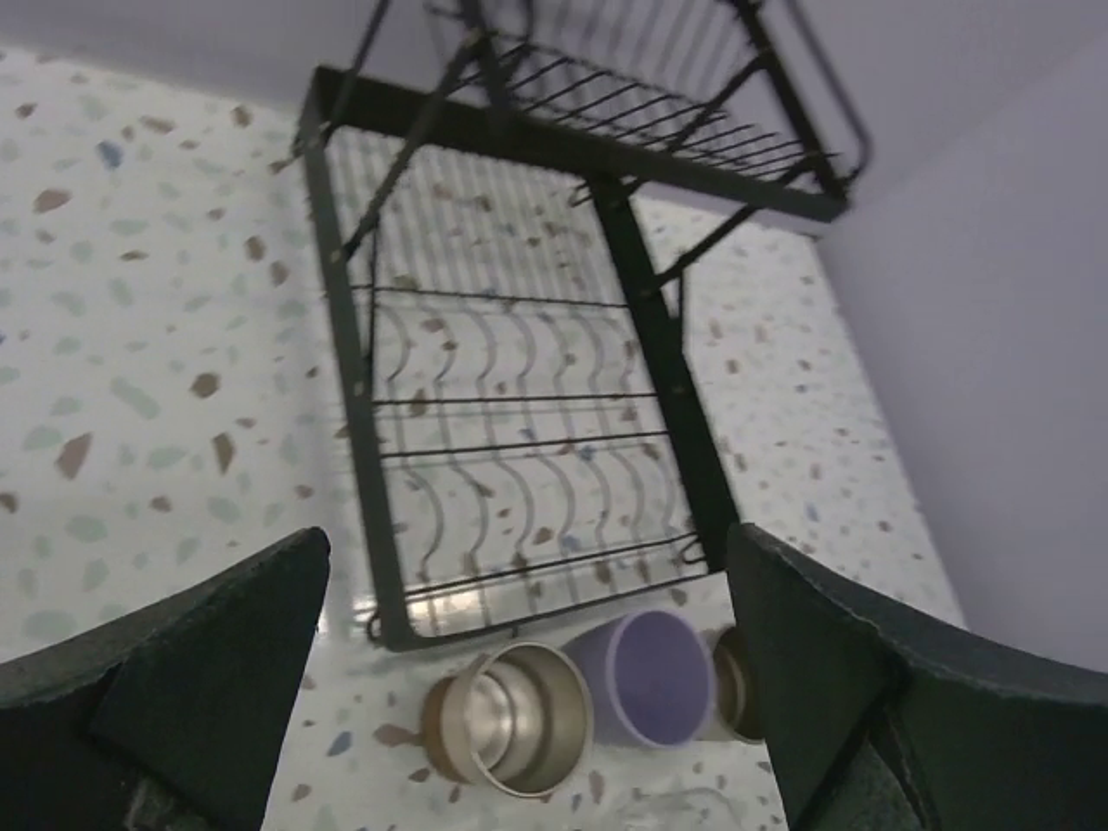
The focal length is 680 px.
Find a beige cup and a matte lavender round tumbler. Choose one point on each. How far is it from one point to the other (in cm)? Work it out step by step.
Beige cup: at (506, 722), depth ≈ 40.9 cm
Matte lavender round tumbler: at (644, 662), depth ≈ 43.5 cm
Gap in the image plane ≈ 9.2 cm
Depth gap = 43.5 - 40.9 = 2.6 cm
Straight-line distance = √(gap in the image plane² + depth gap²) = √(9.2² + 2.6²) = 9.6 cm
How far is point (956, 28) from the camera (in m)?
0.651
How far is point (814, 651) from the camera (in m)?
0.097
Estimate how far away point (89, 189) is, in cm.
42.2
